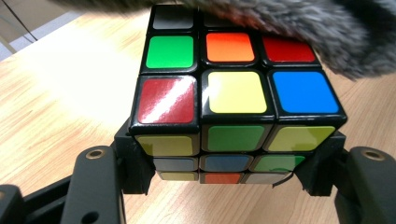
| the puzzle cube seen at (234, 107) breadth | 6.6 cm |
